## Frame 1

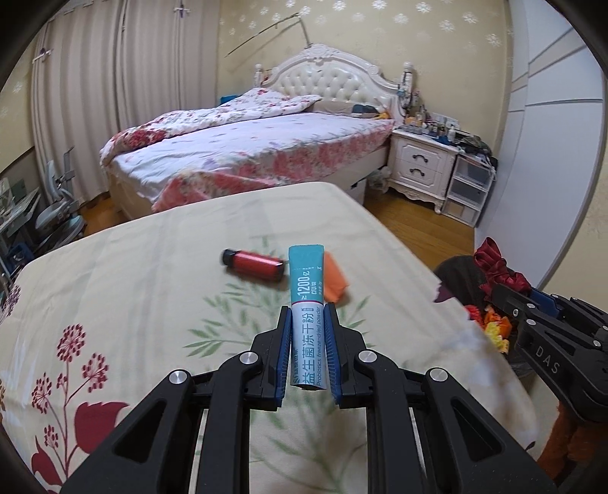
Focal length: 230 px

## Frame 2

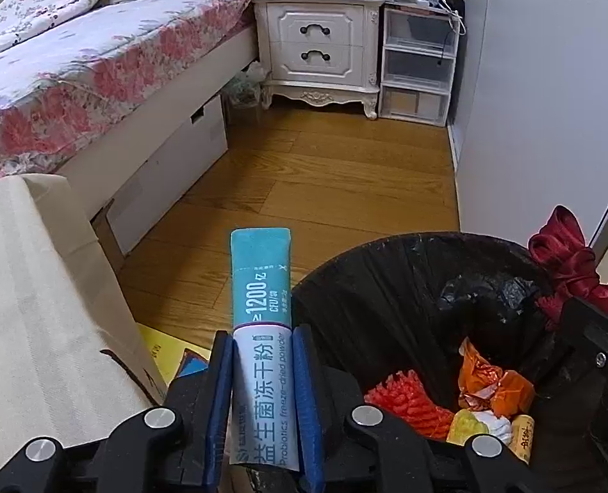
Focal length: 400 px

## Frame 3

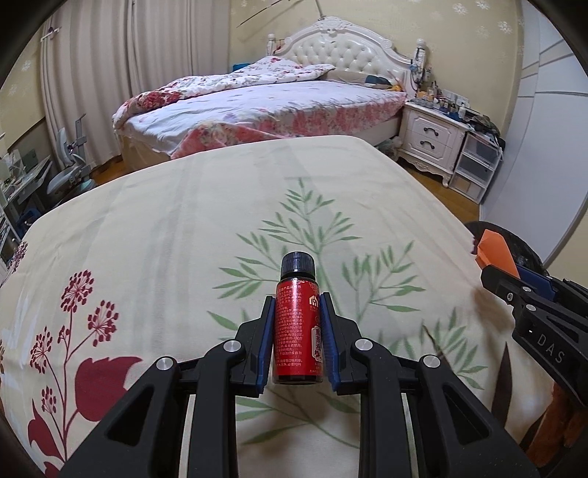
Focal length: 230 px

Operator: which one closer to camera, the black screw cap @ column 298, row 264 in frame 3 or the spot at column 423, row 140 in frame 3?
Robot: the black screw cap @ column 298, row 264 in frame 3
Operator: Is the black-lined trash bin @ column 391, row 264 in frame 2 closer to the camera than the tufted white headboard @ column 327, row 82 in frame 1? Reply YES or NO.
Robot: YES
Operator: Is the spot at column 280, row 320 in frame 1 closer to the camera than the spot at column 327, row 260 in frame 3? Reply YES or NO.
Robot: YES
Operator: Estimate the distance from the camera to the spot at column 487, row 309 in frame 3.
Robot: roughly 5.6 inches
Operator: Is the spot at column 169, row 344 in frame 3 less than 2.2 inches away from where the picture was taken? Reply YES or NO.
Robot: NO
